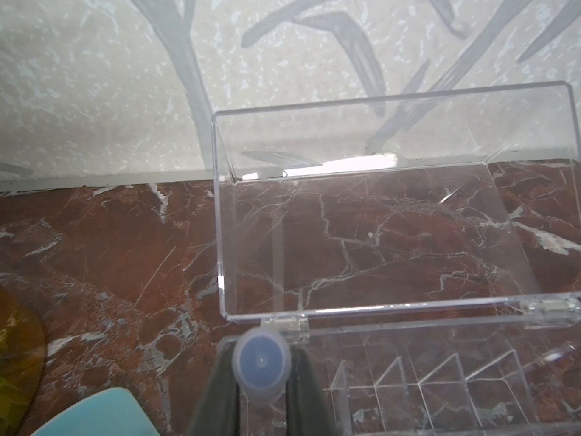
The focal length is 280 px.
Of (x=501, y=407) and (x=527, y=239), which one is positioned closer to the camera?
(x=501, y=407)

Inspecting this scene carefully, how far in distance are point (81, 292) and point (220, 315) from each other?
0.434 ft

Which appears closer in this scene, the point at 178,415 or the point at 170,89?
the point at 178,415

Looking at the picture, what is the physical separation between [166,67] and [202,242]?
0.564ft

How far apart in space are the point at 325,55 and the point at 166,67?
163 mm

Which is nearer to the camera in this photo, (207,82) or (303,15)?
(303,15)

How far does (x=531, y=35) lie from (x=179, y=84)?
1.150 feet

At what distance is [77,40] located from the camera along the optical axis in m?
0.25

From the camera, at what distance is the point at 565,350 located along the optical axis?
225mm

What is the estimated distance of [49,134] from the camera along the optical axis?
0.32 meters

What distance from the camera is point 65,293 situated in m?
0.24

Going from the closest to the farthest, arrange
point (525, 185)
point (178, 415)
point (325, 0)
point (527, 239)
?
point (178, 415) → point (325, 0) → point (527, 239) → point (525, 185)

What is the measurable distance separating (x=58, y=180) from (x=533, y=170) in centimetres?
55.9

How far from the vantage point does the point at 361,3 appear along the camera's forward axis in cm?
25.5

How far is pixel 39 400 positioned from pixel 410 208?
345 mm

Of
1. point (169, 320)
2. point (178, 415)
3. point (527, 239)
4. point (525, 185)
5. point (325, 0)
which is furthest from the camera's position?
point (525, 185)

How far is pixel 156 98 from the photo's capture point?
0.972 ft

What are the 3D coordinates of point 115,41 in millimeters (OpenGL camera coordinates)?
(-170, 160, -253)

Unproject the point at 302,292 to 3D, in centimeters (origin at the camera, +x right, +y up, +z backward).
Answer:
(0.9, -5.8, -24.7)

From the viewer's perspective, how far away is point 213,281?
0.826 ft

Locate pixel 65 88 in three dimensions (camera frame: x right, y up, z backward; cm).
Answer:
(-24.3, 13.0, -27.9)

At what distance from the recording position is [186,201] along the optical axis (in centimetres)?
30.9

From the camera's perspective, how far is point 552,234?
28.5 centimetres
